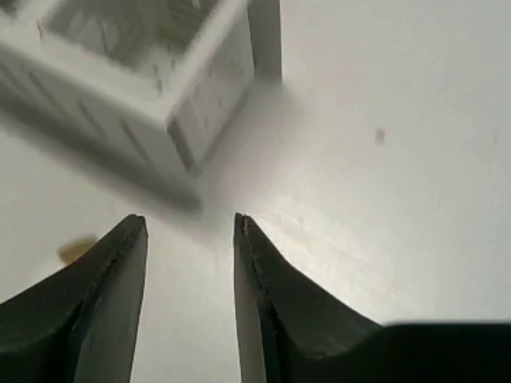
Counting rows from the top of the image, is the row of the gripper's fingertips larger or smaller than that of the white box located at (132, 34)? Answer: larger
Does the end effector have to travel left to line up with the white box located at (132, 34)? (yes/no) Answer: yes
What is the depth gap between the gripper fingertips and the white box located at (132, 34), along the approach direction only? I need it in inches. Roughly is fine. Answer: around 8 inches
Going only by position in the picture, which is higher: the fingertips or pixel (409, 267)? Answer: the fingertips
